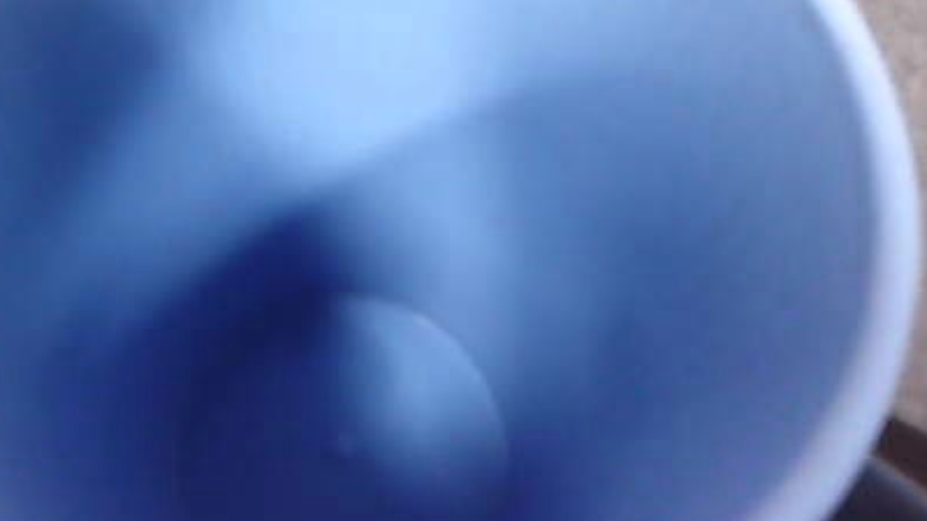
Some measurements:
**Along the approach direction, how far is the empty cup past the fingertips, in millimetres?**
15 mm

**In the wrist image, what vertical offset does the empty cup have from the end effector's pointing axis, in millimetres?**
15 mm up

